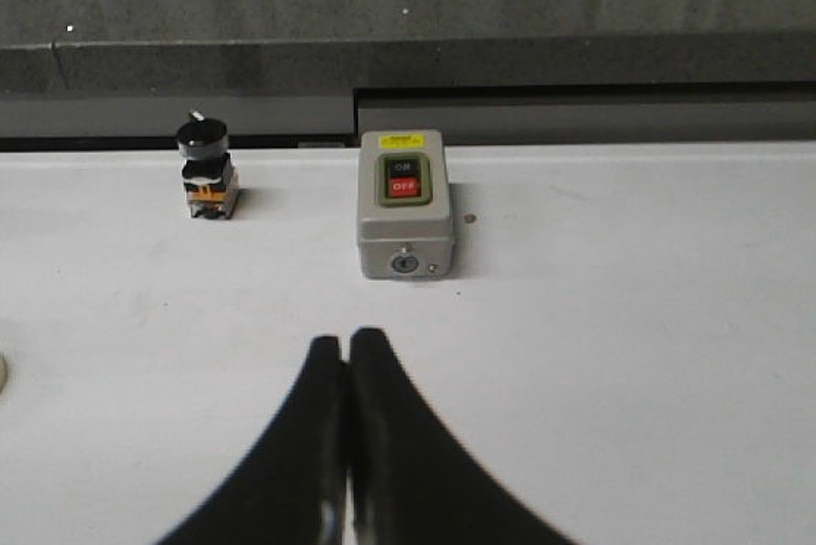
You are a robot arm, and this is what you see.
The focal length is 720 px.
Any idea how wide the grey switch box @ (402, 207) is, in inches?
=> 2.2in wide.
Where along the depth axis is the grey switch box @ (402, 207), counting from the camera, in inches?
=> It's 17.2in away.
